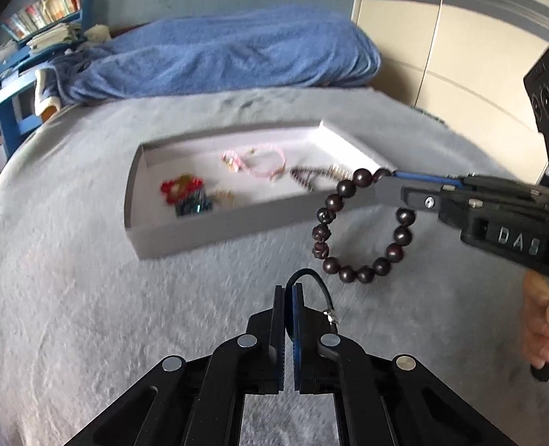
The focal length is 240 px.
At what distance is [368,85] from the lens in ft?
3.030

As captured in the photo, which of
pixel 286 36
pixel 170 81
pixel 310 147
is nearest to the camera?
pixel 310 147

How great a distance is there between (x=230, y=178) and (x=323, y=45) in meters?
0.811

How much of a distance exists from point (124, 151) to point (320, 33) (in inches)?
34.03

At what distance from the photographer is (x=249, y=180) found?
0.941 feet

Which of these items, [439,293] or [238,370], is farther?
[439,293]

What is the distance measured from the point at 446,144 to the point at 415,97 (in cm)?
102.6

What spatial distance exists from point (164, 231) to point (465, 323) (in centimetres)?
26.9

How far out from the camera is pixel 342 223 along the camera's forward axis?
0.241 m

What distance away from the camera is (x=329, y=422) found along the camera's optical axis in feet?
0.352

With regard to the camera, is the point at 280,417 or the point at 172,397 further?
the point at 280,417

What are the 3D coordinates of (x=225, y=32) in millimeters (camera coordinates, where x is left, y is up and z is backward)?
(213, 783, -762)

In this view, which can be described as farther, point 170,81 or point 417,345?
point 170,81

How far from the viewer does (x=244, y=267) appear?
193 millimetres

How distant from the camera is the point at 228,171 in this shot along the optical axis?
30.0 centimetres

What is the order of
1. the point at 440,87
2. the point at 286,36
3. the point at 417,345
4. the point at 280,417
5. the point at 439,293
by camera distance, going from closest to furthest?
the point at 280,417
the point at 417,345
the point at 439,293
the point at 286,36
the point at 440,87

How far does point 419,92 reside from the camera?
3.806 ft

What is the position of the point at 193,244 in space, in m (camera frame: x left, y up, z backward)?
(0.069, -0.017, -0.198)

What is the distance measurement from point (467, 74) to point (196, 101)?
133.8 cm

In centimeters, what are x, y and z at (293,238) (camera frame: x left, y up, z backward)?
(-1.7, -1.4, -22.0)

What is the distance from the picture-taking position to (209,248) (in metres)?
0.205

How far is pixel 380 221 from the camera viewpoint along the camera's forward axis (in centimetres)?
24.8

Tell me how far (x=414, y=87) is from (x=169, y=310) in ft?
5.511
